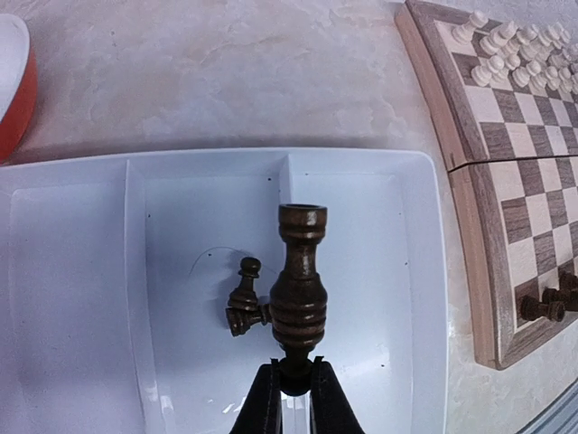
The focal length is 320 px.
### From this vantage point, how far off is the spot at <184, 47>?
About 18.9 centimeters from the camera.

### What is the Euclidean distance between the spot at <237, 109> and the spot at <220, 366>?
That's roughly 15.2 centimeters.

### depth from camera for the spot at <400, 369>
It's roughly 18.0 centimeters from the lens.

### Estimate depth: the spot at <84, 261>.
Depth: 15.6 centimeters.

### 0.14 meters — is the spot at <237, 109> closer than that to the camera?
Nope.

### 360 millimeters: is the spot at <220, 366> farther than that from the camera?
Nope.

